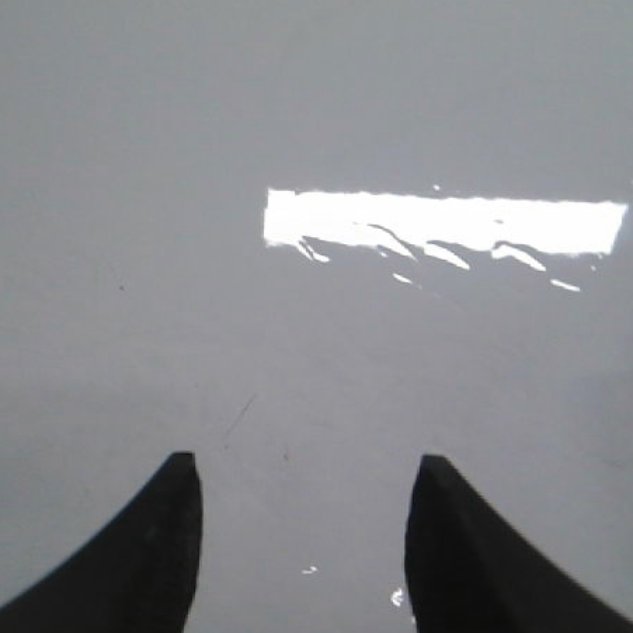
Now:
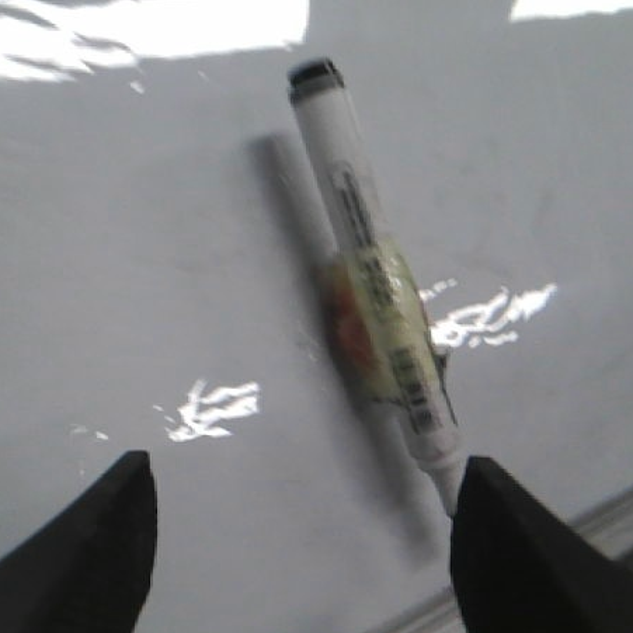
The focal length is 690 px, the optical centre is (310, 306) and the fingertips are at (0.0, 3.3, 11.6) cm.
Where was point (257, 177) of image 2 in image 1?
out of view
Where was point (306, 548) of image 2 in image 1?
out of view
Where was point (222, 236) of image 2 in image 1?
out of view
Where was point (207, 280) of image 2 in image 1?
[624, 476]
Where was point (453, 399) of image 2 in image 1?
out of view
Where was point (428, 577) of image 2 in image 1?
out of view
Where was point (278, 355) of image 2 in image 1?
out of view
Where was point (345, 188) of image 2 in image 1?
out of view
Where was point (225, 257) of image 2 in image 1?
out of view
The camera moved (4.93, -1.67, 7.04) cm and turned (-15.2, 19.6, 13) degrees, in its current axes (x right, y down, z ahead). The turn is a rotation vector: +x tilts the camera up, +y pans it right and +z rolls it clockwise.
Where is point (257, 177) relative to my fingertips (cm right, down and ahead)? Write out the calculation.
Match in image 1: out of view, so can't triangulate
Depth ≈ 19.5 cm
Right of the camera = (x - centre x) * depth / focal length = (257 - 310) * 19.5 / 690 = -1.5 cm
Down from the camera = (y - centre y) * depth / focal length = (177 - 306) * 19.5 / 690 = -3.6 cm
Offset = (right, down, depth) - fingertips = (-1.5, -3.6, 19.5) - (0.0, 3.3, 11.6) = (-1.5, -6.9, 7.9) cm
Between the fingers? no
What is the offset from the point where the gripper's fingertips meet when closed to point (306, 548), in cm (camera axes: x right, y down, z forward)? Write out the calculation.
Match in image 1: out of view, so can't triangulate
Depth ≈ 19.0 cm
Right of the camera = (x - centre x) * depth / focal length = (306 - 310) * 19.0 / 690 = -0.1 cm
Down from the camera = (y - centre y) * depth / focal length = (548 - 306) * 19.0 / 690 = 6.7 cm
Offset = (right, down, depth) - fingertips = (-0.1, 6.7, 19.0) - (0.0, 3.3, 11.6) = (-0.1, 3.4, 7.4) cm
Between the fingers? no
